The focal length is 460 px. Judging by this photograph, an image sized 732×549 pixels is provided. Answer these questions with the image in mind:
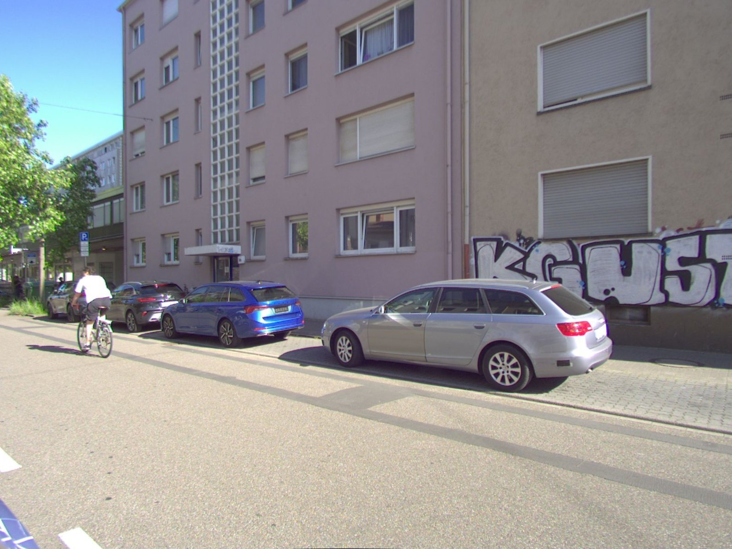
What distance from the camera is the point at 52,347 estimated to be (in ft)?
35.2

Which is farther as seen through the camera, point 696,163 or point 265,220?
point 265,220

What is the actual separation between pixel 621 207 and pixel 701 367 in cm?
336

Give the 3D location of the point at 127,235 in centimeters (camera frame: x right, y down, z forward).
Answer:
(-1262, -200, 2370)

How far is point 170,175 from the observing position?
826 inches

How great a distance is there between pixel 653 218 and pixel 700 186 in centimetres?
88

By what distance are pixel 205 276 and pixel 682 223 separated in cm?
1616

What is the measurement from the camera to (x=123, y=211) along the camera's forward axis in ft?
95.1

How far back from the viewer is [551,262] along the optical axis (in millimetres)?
10072

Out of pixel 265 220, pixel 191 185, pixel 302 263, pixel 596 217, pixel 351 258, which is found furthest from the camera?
pixel 191 185

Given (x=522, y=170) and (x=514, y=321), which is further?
(x=522, y=170)

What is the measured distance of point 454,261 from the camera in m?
11.5

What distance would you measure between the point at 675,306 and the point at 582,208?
8.16ft

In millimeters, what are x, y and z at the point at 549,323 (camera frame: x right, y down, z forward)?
(2332, 608, 5921)

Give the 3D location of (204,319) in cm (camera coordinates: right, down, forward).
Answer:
(-383, 104, 1068)

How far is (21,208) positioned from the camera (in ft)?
69.3

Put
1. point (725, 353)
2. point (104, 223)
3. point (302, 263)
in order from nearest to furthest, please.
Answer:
point (725, 353), point (302, 263), point (104, 223)

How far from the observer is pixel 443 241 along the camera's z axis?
11.6 metres

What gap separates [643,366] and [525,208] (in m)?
4.20

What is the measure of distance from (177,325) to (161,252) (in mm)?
11272

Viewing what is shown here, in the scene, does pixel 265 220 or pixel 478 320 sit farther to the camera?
pixel 265 220

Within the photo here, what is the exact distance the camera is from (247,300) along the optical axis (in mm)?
10008

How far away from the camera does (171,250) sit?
21.1 m
